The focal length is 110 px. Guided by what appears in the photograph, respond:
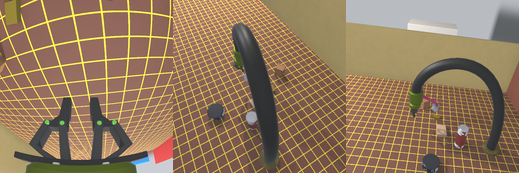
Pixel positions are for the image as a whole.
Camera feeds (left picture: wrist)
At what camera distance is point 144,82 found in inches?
9.26

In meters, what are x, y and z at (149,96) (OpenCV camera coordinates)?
(0.183, 0.029, 0.270)

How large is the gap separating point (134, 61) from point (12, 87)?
1.034 feet

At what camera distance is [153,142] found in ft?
2.144

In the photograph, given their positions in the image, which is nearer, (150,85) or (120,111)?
(150,85)

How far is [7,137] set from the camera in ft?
1.485

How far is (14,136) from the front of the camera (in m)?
0.513

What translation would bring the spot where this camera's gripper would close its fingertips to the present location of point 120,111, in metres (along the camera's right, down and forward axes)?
(0.117, 0.064, 0.190)

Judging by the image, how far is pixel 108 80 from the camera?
9.16 inches

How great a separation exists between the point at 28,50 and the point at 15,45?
1.37 inches

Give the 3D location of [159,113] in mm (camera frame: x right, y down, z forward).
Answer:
(292, 107, 340)

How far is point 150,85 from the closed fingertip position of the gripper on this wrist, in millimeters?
212

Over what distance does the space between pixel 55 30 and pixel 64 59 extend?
60mm

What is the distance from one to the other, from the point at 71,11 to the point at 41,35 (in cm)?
6.8

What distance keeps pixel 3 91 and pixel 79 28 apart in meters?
0.289

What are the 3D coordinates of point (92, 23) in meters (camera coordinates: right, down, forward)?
(0.010, -0.104, 0.151)

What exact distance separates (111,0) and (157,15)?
0.091 m

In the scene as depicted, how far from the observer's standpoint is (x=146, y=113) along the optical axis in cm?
32.9

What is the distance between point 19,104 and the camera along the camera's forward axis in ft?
0.985

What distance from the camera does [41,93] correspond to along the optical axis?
0.855 ft

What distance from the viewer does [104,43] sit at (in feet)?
0.577
